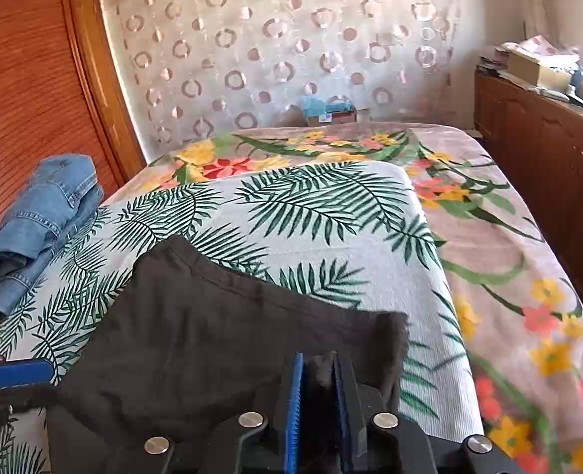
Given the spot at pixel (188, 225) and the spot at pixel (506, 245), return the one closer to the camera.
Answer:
The spot at pixel (188, 225) is nearer the lens.
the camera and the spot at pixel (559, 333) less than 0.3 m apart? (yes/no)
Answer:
no
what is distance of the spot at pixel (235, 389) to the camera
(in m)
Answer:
About 0.157 m from the camera.
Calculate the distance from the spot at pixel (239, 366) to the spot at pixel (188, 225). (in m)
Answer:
Straight line: 0.205 m.
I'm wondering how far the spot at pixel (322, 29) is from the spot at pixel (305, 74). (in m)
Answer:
Estimated: 0.331 m.
